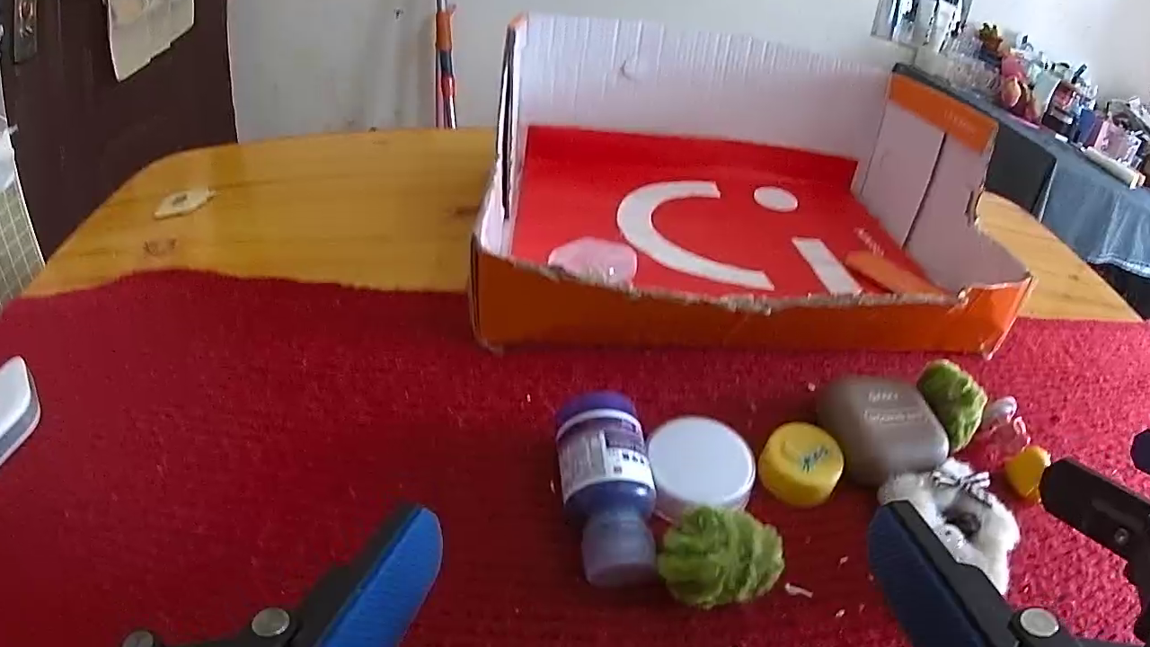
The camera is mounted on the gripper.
If the image is rotated 180 degrees, which side of the flat orange packet at pixel [891, 272] does the blue bottle at pixel [608, 476] end up on: left or right?
=> right
Which way do you tap the yellow cap at pixel [801, 465], left or right in this view, to open the gap between it and the blue bottle at pixel [608, 476]?
=> right
With the camera turning rightward, would whatever is at the centre of the current view leave the shot earlier or later than the grey-brown case at pixel [882, 429]?
=> earlier
If this photo were rotated 180 degrees, would the grey-brown case at pixel [882, 429] end up left of centre?
=> yes
